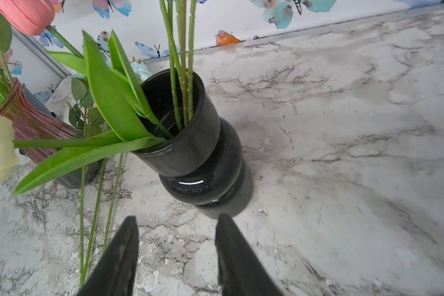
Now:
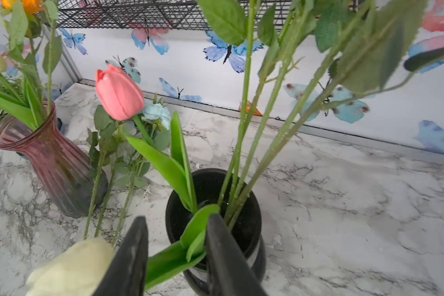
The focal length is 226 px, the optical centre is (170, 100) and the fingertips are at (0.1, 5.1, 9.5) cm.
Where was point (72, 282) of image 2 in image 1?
out of view
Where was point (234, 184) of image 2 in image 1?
[180, 76]
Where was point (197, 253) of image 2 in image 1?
[132, 134]
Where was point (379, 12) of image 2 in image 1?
out of view
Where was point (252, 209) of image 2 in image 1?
[199, 91]
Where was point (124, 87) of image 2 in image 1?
out of view
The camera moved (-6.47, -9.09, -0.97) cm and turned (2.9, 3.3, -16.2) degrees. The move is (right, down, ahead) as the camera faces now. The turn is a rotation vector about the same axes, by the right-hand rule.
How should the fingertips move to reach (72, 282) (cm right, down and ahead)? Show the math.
In image 1: out of view, so can't triangulate
Estimated depth ≈ 11.2 cm
Right of the camera ≈ -4.9 cm
Down from the camera ≈ 8.4 cm
Offset = (right, down, depth) - fingertips = (-4.9, 8.4, 11.2) - (0.1, 5.1, 9.5) = (-5.0, 3.3, 1.7) cm
Between the fingers? no
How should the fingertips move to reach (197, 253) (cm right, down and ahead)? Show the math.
In image 1: (132, 134)
Lens distortion: small
With the camera's turn undone = (132, 134) rotated by (-2.9, -3.3, 16.2) degrees = (108, 132)
Parallax in y = 132 - 253 = -121 px
Pixels from centre = 132 - 100 = 32 px
Depth = (focal length * move down - pixels from centre * move ahead) / parallax = (226 * (-9.09) - 32 * (-0.97)) / (-121) = (-2054.34 - (-31.04)) / (-121) = -2023.3 / (-121) = 16.7 cm
Right of the camera ≈ 2.0 cm
Down from the camera ≈ 10.5 cm
Offset = (right, down, depth) - fingertips = (2.0, 10.5, 16.7) - (0.1, 5.1, 9.5) = (1.9, 5.4, 7.2) cm
Between the fingers? no
